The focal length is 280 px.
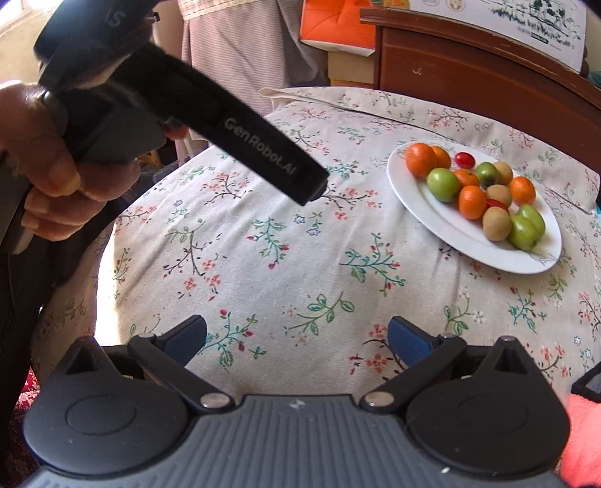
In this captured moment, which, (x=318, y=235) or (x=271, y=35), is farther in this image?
(x=271, y=35)

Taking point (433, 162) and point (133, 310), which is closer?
point (133, 310)

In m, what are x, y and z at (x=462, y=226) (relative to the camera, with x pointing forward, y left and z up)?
(0.210, -0.141, 0.023)

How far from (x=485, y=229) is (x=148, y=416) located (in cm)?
24.6

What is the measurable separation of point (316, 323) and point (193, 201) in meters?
0.172

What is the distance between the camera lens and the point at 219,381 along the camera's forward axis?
5.79 inches

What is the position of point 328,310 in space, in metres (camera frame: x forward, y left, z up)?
(0.174, -0.020, -0.036)

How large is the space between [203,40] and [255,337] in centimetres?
64.3

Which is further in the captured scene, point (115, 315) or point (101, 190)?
point (115, 315)

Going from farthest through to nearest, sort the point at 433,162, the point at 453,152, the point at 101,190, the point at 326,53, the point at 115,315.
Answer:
1. the point at 326,53
2. the point at 453,152
3. the point at 433,162
4. the point at 115,315
5. the point at 101,190

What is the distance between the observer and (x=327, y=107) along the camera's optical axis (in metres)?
0.399

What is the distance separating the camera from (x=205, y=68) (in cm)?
52.2

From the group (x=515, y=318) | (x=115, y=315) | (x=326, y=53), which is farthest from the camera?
(x=326, y=53)

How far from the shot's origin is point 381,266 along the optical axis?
193 mm

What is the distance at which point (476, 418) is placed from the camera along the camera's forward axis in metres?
0.043

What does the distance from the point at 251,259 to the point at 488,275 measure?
0.185 meters

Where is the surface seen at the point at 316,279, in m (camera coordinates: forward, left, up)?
(0.190, -0.013, -0.018)

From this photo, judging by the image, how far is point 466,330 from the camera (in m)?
0.154

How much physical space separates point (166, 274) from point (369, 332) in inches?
6.09

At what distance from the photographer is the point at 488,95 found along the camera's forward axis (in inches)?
11.29

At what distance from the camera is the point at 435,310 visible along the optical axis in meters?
0.164

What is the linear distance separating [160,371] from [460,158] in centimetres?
32.9

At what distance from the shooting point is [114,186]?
0.110m
